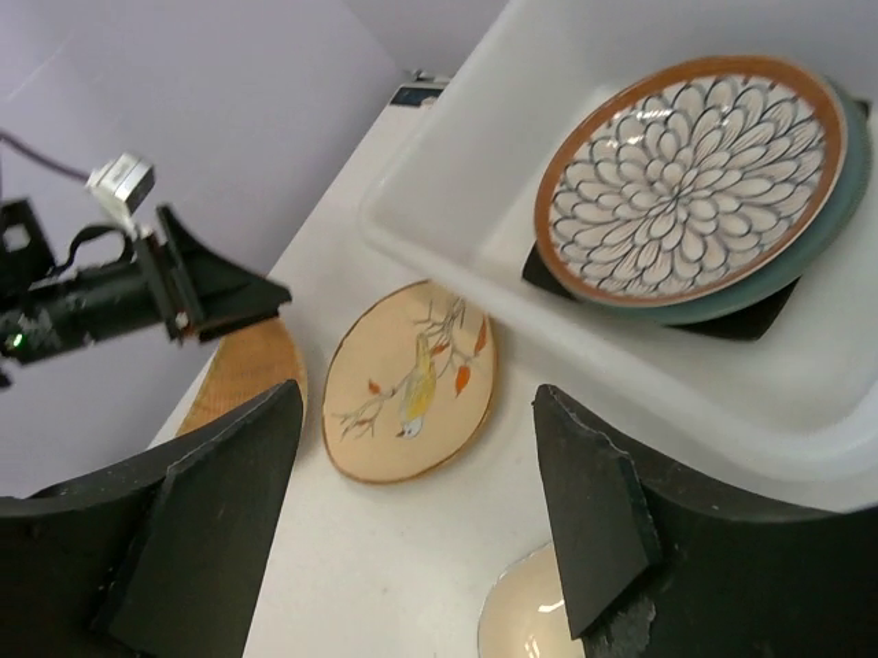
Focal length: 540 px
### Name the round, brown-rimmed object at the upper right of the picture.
A petal-patterned plate

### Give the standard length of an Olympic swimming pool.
50 metres

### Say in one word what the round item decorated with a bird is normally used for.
Serving

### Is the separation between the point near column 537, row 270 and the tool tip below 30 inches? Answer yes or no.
yes

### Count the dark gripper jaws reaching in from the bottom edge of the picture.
Two

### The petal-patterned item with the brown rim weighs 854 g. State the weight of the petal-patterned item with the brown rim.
854 g

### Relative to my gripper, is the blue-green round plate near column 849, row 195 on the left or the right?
Right.

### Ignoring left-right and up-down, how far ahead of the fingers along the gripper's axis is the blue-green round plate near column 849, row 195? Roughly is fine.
The blue-green round plate near column 849, row 195 is 7 inches ahead.

